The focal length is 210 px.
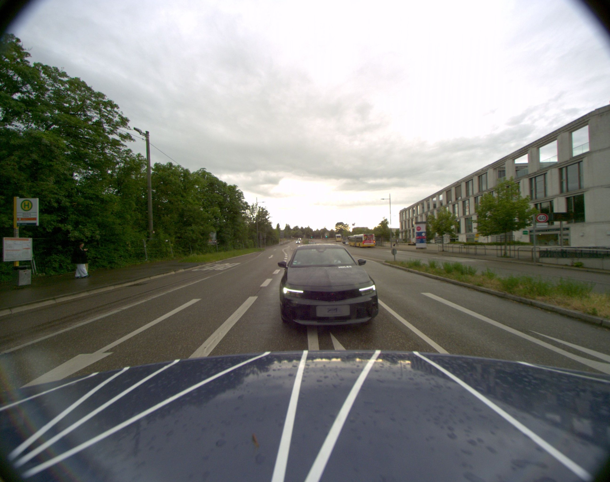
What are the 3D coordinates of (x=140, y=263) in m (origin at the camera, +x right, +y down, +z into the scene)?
(-13.10, 1.55, 16.91)

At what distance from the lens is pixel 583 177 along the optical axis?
81.7 ft

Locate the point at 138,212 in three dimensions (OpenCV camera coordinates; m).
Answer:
(-15.70, -2.89, 20.08)

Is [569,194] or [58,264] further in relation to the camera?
[569,194]

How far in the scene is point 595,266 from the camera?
11.2m

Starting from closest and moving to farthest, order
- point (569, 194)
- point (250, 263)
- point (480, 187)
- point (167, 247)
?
point (250, 263) < point (167, 247) < point (569, 194) < point (480, 187)

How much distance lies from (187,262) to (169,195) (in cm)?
1082

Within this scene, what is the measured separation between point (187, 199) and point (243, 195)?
15.2 m

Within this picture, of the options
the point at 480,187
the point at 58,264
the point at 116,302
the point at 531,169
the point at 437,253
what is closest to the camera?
the point at 116,302

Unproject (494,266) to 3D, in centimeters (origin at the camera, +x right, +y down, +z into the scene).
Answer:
(1228, 151, 1400)

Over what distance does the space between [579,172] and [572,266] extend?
79.1ft

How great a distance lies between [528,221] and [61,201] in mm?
30253

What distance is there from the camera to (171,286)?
9.17 meters

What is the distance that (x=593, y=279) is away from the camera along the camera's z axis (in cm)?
939

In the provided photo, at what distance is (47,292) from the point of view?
7.74 meters

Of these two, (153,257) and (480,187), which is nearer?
(153,257)

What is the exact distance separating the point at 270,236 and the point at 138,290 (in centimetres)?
6370

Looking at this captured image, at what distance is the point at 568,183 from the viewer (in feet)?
88.9

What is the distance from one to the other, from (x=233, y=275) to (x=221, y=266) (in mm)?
5207

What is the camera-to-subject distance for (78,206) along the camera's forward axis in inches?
453

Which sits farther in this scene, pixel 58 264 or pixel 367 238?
pixel 367 238

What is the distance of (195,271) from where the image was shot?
1415 cm

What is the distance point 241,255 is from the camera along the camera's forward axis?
25881mm
